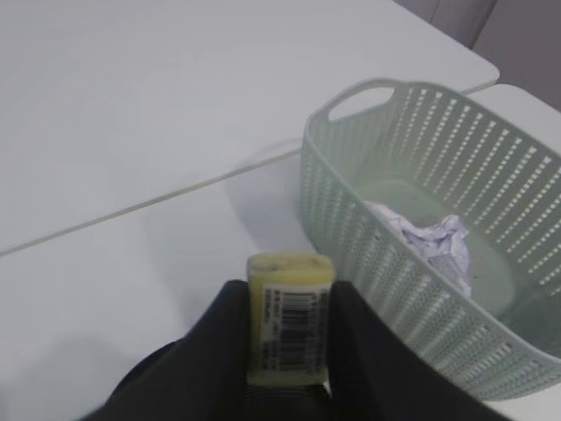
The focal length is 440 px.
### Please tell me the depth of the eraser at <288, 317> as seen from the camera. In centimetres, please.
The camera is 11.0 cm from the eraser at <288, 317>.

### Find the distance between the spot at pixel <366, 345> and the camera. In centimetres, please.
The depth is 8.6 cm.

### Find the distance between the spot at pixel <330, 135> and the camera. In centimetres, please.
About 31.4 cm from the camera.

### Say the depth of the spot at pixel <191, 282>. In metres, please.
Looks like 0.298 m.

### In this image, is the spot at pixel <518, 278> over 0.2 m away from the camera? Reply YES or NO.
YES

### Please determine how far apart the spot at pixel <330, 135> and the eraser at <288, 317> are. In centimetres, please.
Roughly 22.1 cm.

